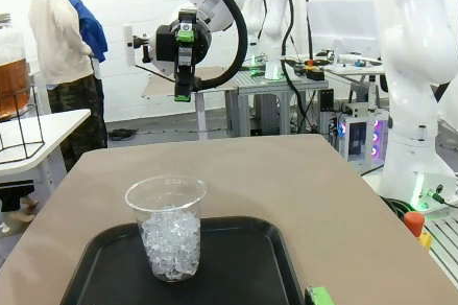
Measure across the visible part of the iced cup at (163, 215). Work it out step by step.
Actual size ≈ 12.2 cm
Edge pixels: (157, 277), (167, 175)
Apparent size = √((167 − 157)² + (277 − 175)²) = 102 px
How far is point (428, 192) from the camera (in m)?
0.717
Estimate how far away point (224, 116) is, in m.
3.733
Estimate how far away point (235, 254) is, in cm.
48.1
